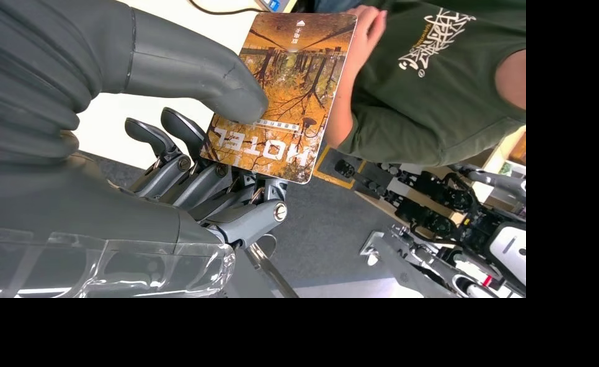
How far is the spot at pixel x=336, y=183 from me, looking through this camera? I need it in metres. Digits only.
2.24

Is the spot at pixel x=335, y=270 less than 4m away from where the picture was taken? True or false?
true

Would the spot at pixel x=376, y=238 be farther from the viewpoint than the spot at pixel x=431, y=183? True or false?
true

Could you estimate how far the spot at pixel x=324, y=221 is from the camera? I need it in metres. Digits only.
2.39

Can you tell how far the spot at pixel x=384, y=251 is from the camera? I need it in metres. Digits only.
3.02

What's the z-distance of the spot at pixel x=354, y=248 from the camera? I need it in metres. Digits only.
2.97

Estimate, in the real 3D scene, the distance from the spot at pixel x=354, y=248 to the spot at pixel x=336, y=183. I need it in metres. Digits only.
1.16

